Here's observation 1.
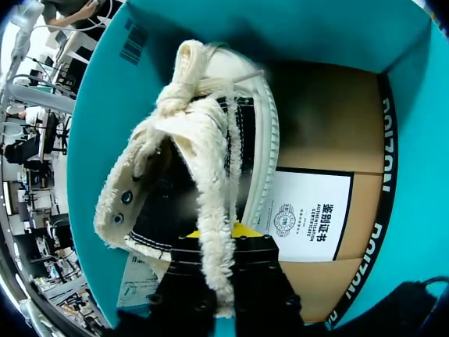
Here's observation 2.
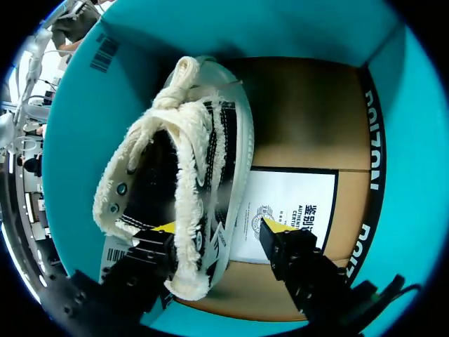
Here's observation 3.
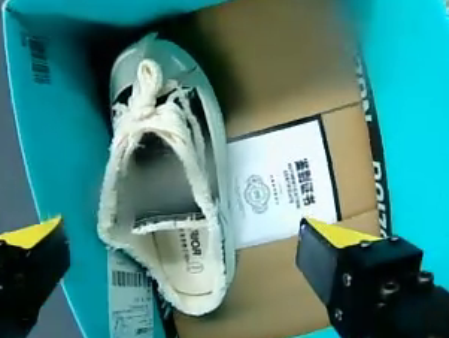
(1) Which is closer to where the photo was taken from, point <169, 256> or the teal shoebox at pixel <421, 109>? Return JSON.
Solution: {"result": "teal shoebox at pixel <421, 109>"}
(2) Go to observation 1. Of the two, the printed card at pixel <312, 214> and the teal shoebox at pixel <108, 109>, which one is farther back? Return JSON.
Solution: {"result": "printed card"}
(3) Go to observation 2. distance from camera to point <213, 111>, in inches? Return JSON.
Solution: {"result_in": 3.8}
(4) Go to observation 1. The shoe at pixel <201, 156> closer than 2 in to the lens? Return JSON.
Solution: {"result": false}
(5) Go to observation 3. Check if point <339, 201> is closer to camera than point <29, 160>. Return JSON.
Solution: {"result": false}
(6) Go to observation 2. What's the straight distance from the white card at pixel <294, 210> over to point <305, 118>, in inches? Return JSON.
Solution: {"result_in": 3.9}
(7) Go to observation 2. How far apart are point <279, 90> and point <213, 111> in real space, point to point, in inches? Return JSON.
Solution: {"result_in": 3.8}
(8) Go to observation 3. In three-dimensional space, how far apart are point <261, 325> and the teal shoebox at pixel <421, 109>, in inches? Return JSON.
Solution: {"result_in": 11.2}
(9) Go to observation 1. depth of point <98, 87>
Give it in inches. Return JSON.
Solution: {"result_in": 3.1}
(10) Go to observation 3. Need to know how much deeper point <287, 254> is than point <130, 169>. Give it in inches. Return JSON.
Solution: {"result_in": 3.1}
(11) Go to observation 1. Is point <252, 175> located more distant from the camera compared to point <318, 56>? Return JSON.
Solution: {"result": false}
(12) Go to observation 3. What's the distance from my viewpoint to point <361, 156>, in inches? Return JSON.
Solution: {"result_in": 11.9}
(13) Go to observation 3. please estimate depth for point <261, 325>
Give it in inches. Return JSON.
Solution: {"result_in": 13.4}
